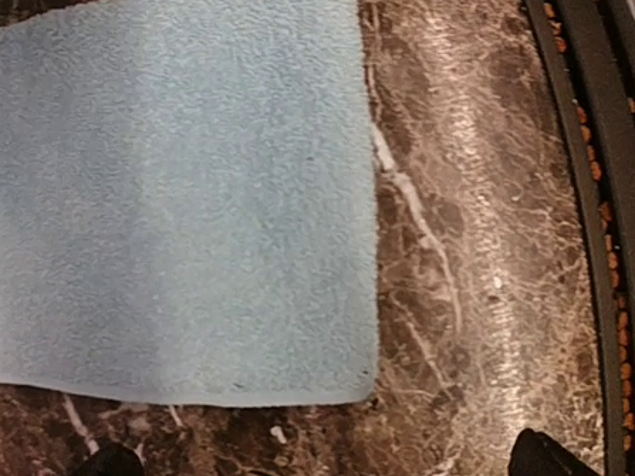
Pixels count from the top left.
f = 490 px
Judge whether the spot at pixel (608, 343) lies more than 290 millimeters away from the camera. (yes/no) no
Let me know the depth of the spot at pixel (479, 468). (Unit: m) 0.18 meters
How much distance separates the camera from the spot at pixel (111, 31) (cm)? 18 centimeters
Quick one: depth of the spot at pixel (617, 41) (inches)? 7 inches
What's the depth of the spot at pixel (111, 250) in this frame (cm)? 18 centimeters
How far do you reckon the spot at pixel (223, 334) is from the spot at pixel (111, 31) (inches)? 5 inches
